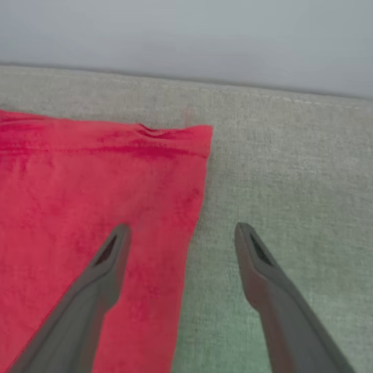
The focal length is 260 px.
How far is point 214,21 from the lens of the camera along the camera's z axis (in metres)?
0.216

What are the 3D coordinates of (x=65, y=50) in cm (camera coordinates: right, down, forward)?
(-12.3, -13.9, 25.2)

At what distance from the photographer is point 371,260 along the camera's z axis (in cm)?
14.3

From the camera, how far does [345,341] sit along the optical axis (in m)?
0.138

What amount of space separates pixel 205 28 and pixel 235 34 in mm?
28

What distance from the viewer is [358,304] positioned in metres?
0.139

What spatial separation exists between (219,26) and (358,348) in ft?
0.820

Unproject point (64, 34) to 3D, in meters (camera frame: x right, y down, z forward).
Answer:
(-0.117, -0.147, 0.237)

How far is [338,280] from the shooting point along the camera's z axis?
0.460 ft

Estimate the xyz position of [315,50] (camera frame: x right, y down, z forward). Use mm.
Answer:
(119, -127, 238)

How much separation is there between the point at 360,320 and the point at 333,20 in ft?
0.716

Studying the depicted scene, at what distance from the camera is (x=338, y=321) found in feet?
0.457

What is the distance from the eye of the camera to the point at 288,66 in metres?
0.262

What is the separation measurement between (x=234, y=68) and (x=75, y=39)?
162 millimetres

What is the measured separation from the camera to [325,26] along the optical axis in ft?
0.698

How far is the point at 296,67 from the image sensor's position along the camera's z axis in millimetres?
263
